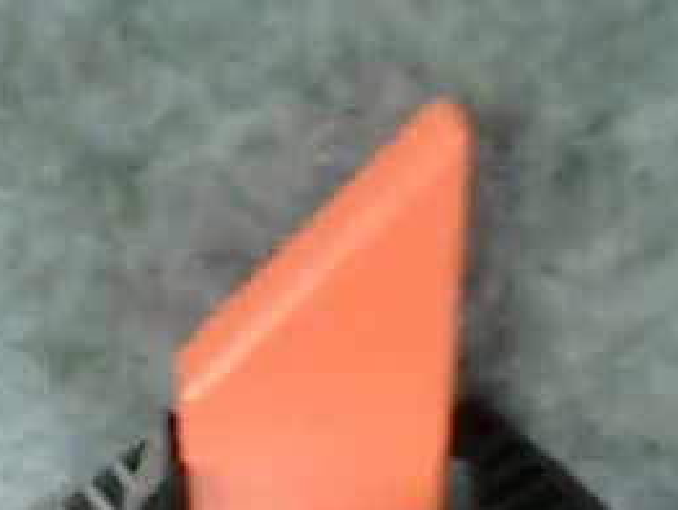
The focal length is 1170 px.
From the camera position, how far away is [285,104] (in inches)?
4.03

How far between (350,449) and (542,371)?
0.068 ft

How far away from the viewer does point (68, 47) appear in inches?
3.90

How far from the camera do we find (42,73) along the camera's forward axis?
0.328ft

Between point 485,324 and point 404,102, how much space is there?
0.024 metres

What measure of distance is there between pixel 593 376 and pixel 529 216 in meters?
0.019

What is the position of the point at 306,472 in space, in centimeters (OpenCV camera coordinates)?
(-0.3, 2.1, 11.3)

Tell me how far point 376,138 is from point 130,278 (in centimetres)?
2.6

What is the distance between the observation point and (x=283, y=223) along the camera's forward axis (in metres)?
0.107

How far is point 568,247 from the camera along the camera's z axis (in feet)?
0.362

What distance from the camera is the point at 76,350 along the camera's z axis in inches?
4.36

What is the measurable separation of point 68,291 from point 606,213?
0.050m

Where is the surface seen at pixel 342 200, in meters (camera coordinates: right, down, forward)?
(0.000, -0.005, 0.106)

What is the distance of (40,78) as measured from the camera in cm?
10.0

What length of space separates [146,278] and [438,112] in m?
0.031

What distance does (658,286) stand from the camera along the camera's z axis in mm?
112

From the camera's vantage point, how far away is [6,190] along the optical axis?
0.104 meters

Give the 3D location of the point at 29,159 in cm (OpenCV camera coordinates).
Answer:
(-2.7, -0.8, 10.3)
